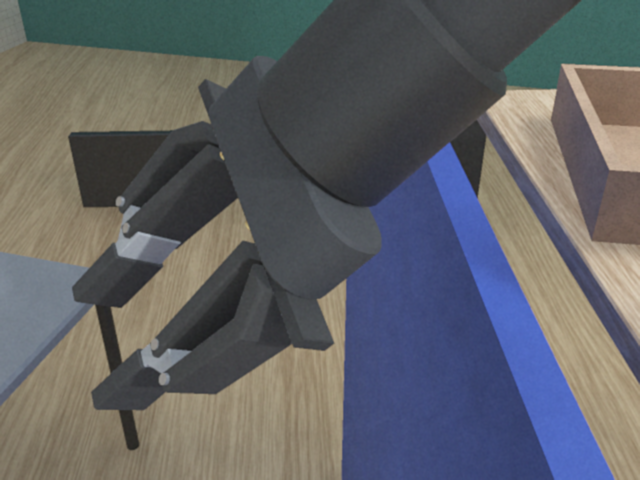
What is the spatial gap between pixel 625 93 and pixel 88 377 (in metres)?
1.384

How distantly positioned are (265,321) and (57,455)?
1.440 metres

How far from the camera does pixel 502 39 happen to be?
7.80 inches

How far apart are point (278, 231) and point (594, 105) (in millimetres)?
749

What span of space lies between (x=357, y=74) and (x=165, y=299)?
1834 mm

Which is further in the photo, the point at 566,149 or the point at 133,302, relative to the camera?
the point at 133,302

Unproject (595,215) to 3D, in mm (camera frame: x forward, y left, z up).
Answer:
(634, -258, 23)

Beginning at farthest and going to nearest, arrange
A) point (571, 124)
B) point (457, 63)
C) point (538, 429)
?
point (571, 124)
point (538, 429)
point (457, 63)

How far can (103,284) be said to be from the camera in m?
0.308

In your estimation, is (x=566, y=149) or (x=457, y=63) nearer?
(x=457, y=63)

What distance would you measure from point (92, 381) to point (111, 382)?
4.956 ft

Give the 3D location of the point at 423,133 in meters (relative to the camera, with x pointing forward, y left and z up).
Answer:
(0.210, -0.032, 0.033)

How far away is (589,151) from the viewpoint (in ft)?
2.219

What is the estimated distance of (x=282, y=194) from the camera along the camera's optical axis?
0.748ft

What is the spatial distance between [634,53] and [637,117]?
2.727 metres

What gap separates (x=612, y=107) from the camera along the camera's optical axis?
0.857 metres

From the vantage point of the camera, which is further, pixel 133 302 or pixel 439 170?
pixel 133 302

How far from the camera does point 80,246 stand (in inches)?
86.72

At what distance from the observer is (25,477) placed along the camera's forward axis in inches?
56.69

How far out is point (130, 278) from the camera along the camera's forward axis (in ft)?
1.024

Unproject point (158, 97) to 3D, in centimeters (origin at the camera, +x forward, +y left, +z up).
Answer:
(334.6, 79.7, 70.3)

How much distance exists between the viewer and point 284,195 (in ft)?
0.745

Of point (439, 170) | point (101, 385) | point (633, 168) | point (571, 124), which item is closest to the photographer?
point (101, 385)
